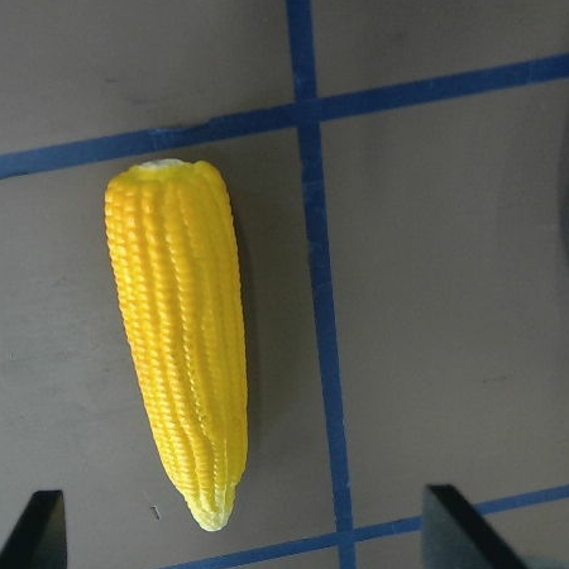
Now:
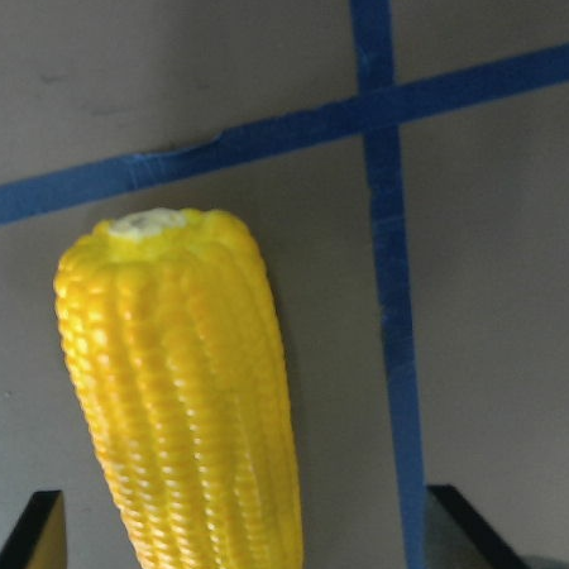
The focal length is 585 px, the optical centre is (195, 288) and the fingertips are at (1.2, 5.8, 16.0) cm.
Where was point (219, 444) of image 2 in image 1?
[193, 292]
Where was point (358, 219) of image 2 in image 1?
[294, 181]
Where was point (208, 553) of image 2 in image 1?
[183, 367]
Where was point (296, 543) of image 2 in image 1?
[241, 379]
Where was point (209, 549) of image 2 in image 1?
[184, 365]
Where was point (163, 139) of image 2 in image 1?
[174, 121]
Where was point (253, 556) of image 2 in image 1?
[211, 375]
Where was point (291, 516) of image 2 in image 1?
[238, 359]
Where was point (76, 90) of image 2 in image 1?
[124, 88]
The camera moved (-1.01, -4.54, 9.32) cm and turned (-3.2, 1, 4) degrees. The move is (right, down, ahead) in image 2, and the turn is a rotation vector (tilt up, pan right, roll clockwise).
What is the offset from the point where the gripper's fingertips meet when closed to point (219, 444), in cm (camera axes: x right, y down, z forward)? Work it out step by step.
Same point in image 1: (193, 292)
Lens distortion: small
With the camera's turn undone = (193, 292) rotated by (3.2, -1, -4) degrees = (182, 260)
Shift in y = 260 - 444 = -184 px
Pixels from centre = 260 - 288 = -28 px
Depth = (focal length * move down - pixels from centre * move ahead) / shift = (585 * (-4.54) - (-28) * 9.32) / (-184) = (-2655.9 - (-260.96)) / (-184) = -2394.94 / (-184) = 13.0 cm
Right of the camera = (x - centre x) * depth / focal length = (219 - 195) * 13.0 / 585 = 0.5 cm
Down from the camera = (y - centre y) * depth / focal length = (444 - 288) * 13.0 / 585 = 3.5 cm
Offset = (right, down, depth) - fingertips = (0.5, 3.5, 13.0) - (1.2, 5.8, 16.0) = (-0.7, -2.3, -3.0) cm
Is that point where the fingertips would close? no
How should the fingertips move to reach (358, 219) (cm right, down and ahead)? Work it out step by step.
Same point in image 1: (294, 181)
Lens distortion: small
With the camera's turn undone = (294, 181) rotated by (3.2, -1, -4) degrees = (276, 141)
Shift in x = 276 - 358 = -82 px
Pixels from centre = 276 - 195 = 81 px
Depth = (focal length * move right - pixels from centre * move ahead) / shift = (585 * (-1.01) - 81 * 9.32) / (-82) = (-590.85 - 754.92) / (-82) = -1345.77 / (-82) = 16.4 cm
Right of the camera = (x - centre x) * depth / focal length = (358 - 195) * 16.4 / 585 = 4.6 cm
Down from the camera = (y - centre y) * depth / focal length = (219 - 288) * 16.4 / 585 = -1.9 cm
Offset = (right, down, depth) - fingertips = (4.6, -1.9, 16.4) - (1.2, 5.8, 16.0) = (3.4, -7.7, 0.4) cm
Is that point where the fingertips would close? no
